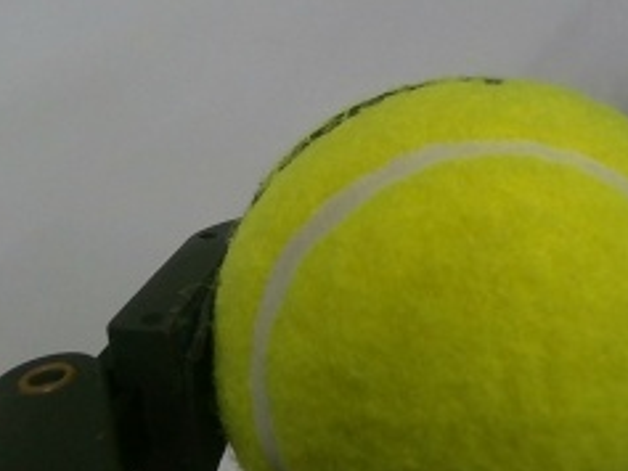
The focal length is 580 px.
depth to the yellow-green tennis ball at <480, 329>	42mm
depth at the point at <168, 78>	253mm
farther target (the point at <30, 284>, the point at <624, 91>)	the point at <624, 91>
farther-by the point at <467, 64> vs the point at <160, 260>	61mm
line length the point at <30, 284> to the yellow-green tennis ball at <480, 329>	198mm
